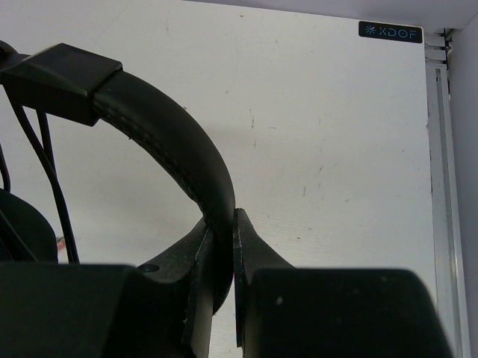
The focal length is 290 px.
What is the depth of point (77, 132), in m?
0.460
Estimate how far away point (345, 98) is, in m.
0.472
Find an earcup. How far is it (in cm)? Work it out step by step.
Location: (28, 223)
Opposite edges: (18, 233), (42, 215)
Span in pixels = √((42 - 18)² + (233 - 215)²) = 30 px
Actual span ≈ 1.8 cm
Depth = focal length · actual span / span in pixels = 290 · 1.8 / 30 = 17.4 cm
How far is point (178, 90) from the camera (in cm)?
47.9
